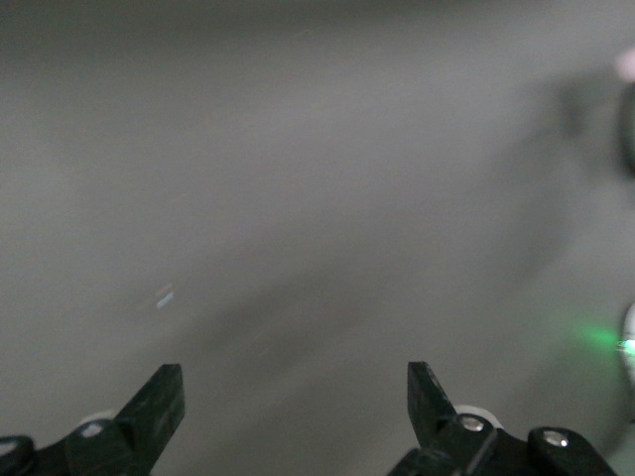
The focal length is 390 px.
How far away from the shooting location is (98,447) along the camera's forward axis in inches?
3.80

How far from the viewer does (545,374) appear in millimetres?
706

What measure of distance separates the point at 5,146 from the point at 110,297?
15.6 centimetres

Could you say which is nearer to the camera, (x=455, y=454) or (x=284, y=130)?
(x=455, y=454)

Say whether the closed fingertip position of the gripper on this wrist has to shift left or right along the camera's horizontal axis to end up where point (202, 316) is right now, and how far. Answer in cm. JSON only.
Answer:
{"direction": "left", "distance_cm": 11.5}

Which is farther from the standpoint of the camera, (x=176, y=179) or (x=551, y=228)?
(x=551, y=228)

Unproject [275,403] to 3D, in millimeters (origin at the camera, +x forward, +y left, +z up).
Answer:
(451, 53, -190)

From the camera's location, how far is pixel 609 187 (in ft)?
2.607

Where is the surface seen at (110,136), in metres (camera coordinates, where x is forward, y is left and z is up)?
(0.361, 0.199, 0.100)

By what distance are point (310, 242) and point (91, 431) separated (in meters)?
0.370

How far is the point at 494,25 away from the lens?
609mm

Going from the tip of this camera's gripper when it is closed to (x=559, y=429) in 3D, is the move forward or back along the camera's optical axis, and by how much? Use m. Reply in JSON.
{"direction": "back", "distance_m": 0.066}

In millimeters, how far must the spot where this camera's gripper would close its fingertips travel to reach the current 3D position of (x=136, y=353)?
280

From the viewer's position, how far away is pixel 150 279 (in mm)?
383

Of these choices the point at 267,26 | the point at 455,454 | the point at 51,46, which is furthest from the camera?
the point at 267,26

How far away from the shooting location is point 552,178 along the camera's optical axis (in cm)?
69.8

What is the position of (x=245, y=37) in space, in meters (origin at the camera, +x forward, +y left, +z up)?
(0.418, 0.082, 0.225)

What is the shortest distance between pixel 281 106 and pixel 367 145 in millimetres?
126

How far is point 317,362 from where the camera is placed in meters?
0.476

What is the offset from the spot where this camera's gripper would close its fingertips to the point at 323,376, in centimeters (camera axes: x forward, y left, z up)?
(31.7, -1.4, -10.6)

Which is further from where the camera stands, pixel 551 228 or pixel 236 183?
pixel 551 228

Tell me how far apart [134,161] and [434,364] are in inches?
18.89

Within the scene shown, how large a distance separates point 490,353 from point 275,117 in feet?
1.655

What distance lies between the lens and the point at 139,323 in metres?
0.379

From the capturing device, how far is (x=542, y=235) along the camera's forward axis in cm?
68.9

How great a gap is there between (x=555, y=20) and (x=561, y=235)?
0.388 m

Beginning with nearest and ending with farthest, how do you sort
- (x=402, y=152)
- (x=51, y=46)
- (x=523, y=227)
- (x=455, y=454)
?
(x=455, y=454)
(x=51, y=46)
(x=402, y=152)
(x=523, y=227)
